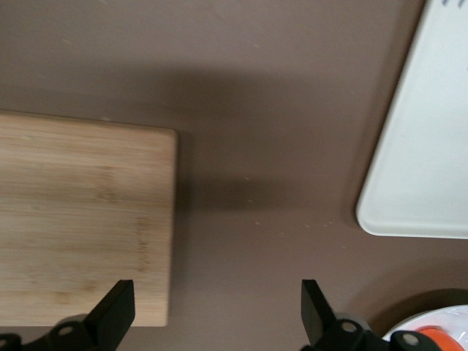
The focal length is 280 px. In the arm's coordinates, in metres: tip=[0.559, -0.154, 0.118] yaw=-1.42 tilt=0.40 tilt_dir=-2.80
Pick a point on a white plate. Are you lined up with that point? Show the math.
White plate: pixel (450, 318)
Going straight down, the gripper lands at: (214, 183)
Gap right in the picture ≈ 0.320 m
Gap up in the picture ≈ -0.233 m
Picture right, in the arm's axes = (cos(yaw), sin(yaw)) = (cos(-1.42), sin(-1.42)) = (0.150, -0.989)
Picture up, in the arm's axes = (-sin(yaw), cos(yaw)) = (0.989, 0.150)
Move = gap right · picture right + gap up · picture up = 0.320 · (0.150, -0.989) + (-0.233) · (0.989, 0.150) = (-0.182, -0.351) m
New position = tip + move = (0.559, -0.154) + (-0.182, -0.351) = (0.377, -0.505) m
Distance to move = √((-0.182)² + (-0.351)²) = 0.395 m
Lined up (within 0.02 m)? 0.395 ≥ 0.02, so no
